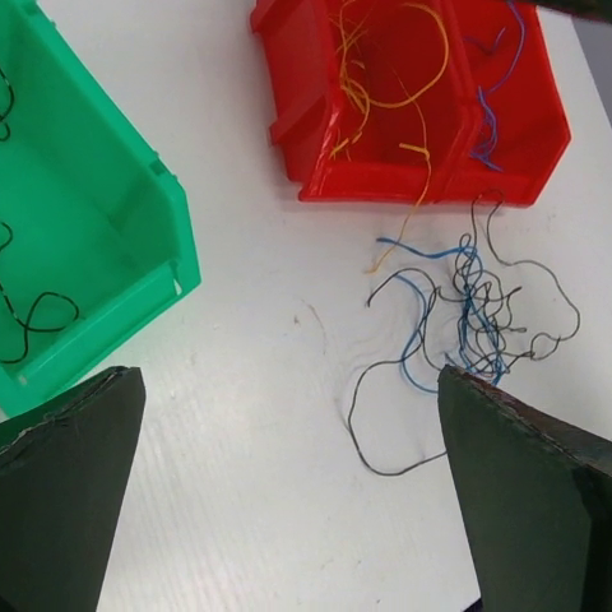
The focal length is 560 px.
- gap between jaw tips and the two-part red bin seen at <386, 175>?
- 268 mm
